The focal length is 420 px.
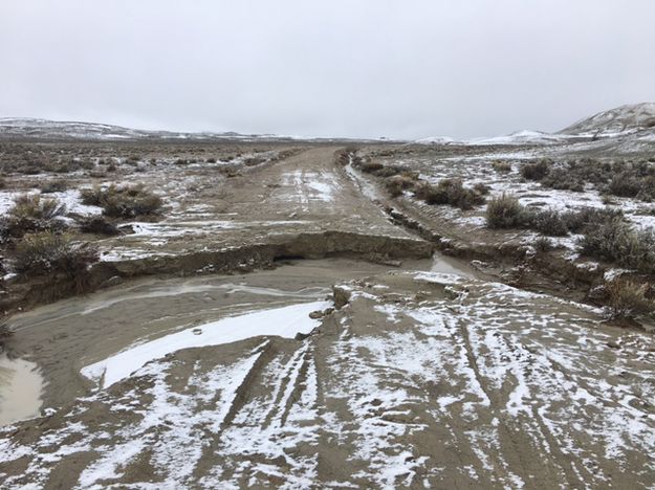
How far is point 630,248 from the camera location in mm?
8141

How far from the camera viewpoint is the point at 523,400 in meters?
4.23

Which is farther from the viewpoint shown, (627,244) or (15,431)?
(627,244)

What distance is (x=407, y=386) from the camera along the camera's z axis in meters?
4.42

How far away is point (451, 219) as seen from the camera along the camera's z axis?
41.6ft

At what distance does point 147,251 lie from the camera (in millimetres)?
8867

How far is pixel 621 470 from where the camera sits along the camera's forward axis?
11.0ft

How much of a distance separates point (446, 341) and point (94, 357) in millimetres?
4692

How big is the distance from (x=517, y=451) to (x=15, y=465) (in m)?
4.05

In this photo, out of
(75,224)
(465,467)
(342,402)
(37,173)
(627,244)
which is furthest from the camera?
(37,173)

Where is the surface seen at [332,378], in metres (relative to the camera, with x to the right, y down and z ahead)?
(0.06, 1.45, 4.61)

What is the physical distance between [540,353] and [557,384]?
670mm

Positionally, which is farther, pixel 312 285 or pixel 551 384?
pixel 312 285

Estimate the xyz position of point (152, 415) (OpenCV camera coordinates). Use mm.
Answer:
(-1631, 1587, 3959)

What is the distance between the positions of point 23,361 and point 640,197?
15.8 m

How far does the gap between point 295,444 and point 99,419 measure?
1.83 metres

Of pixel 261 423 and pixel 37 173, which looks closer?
pixel 261 423

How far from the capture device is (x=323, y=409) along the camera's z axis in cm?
407

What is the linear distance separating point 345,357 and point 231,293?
12.0 feet

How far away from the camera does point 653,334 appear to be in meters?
5.98

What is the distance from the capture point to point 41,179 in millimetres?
16266

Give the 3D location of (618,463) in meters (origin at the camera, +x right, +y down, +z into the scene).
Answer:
(2.36, 1.77, 3.44)

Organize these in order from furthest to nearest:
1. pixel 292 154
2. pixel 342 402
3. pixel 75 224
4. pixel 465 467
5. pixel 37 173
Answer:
pixel 292 154, pixel 37 173, pixel 75 224, pixel 342 402, pixel 465 467
